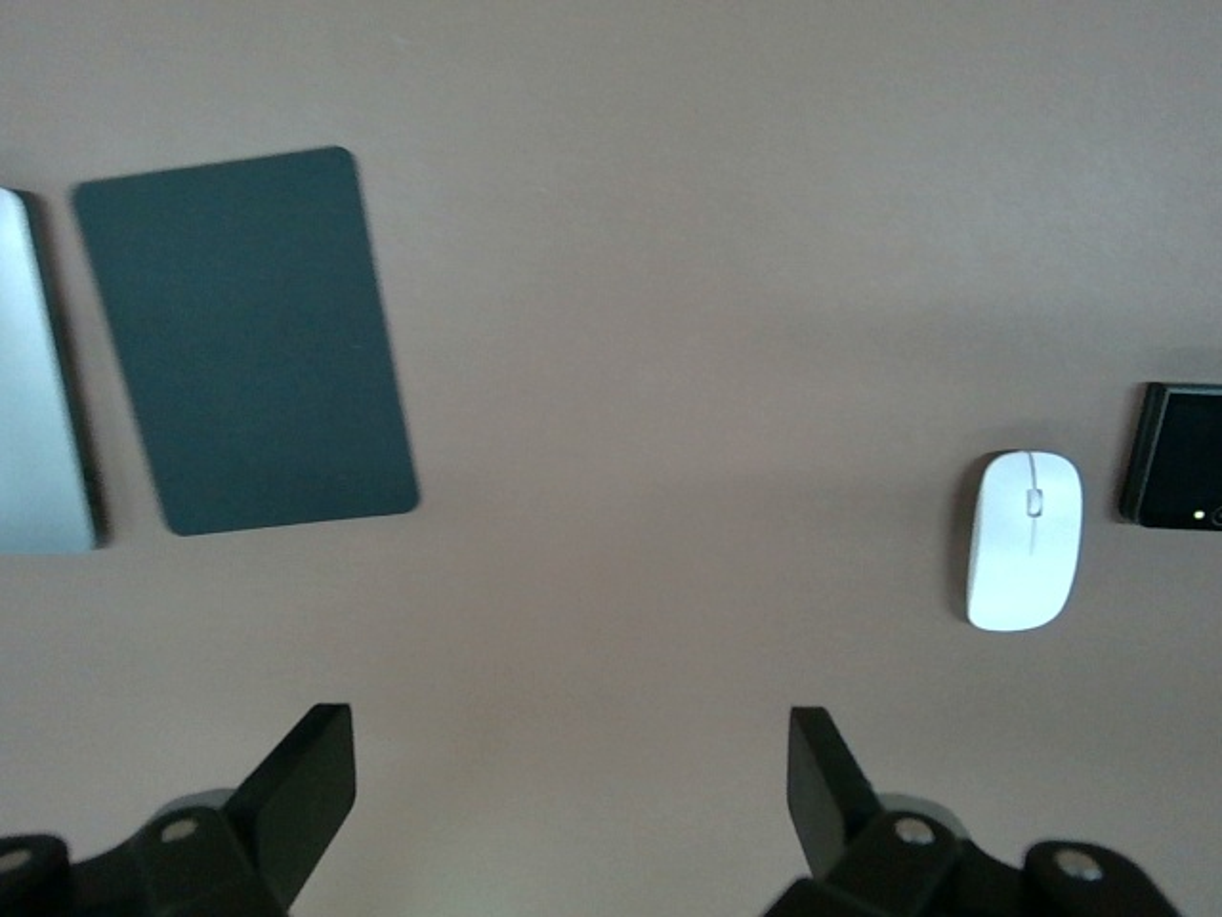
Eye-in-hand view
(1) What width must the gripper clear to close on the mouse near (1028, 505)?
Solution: Roughly 6.1 cm.
